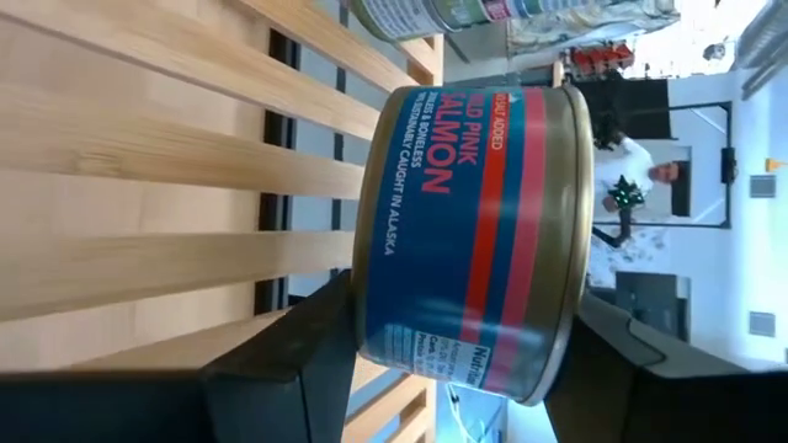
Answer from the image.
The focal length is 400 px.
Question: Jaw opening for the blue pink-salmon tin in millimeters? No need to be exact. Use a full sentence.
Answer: Width-wise, the blue pink-salmon tin comes in at 50 mm.

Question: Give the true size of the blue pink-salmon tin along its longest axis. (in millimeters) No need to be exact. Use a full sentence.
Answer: The object referred to as the blue pink-salmon tin is roughly 75 mm long.

